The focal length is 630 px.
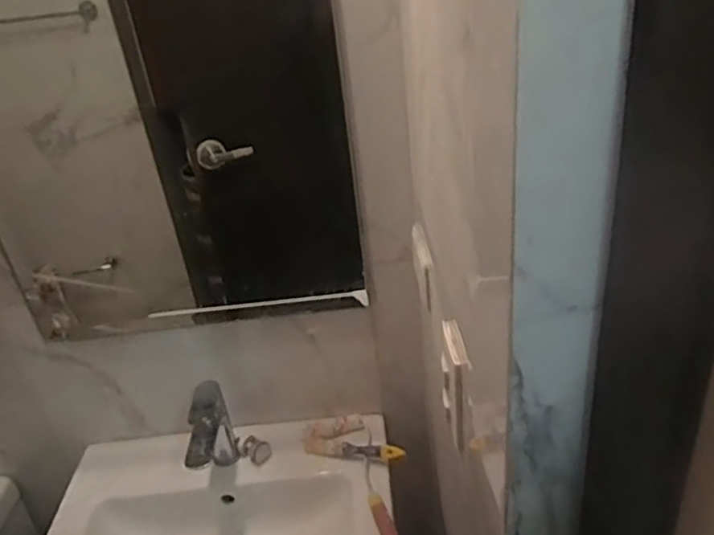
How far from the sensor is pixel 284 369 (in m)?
1.116

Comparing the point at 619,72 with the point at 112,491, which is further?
the point at 112,491

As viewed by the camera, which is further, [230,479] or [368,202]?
[230,479]

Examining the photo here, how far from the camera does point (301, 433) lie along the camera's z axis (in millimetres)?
1120

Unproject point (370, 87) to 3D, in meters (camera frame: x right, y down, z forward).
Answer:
(0.018, -0.251, 0.871)

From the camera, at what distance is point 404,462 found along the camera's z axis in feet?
3.846

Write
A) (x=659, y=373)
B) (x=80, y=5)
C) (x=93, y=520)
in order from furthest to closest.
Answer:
1. (x=80, y=5)
2. (x=93, y=520)
3. (x=659, y=373)

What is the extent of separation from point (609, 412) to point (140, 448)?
0.985m

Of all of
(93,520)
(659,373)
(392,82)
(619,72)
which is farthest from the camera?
(93,520)

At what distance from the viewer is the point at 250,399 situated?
112.2 centimetres

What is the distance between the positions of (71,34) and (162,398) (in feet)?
4.720

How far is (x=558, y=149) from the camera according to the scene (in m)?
0.310

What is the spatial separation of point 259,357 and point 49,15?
151.5cm

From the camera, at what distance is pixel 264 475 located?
3.609 ft

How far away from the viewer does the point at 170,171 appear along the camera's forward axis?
7.914 feet

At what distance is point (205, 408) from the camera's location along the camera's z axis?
1.026 meters

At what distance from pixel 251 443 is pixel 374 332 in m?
0.302

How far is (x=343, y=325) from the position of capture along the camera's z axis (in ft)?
3.517

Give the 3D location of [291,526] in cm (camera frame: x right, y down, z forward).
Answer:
(-11.5, 45.6, 110.0)

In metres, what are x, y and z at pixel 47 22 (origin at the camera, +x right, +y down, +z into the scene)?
(-0.978, -0.775, 1.974)

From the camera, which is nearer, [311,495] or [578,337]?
[578,337]

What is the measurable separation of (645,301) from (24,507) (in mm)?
1283

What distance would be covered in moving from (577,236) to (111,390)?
1.002 m
